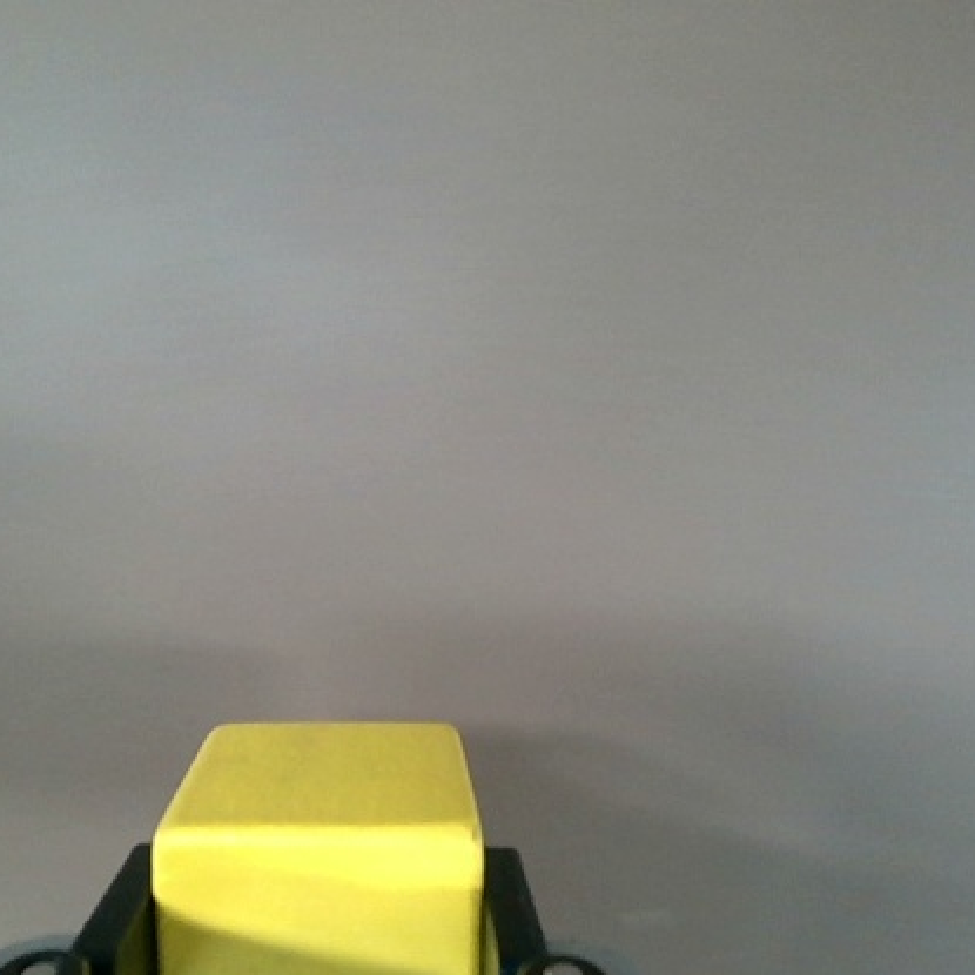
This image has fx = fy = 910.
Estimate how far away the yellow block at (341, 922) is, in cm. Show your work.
True size ≈ 4.7 cm
Edge pixels: (158, 922), (478, 922)
Size in pixels = 478 − 158 = 320 px
Distance from the camera = focal length × true size / size in pixels = 910 × 4.7 / 320 = 13.4 cm
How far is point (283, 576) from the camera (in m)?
0.267
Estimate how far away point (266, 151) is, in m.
0.252
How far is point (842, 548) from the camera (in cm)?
25.2
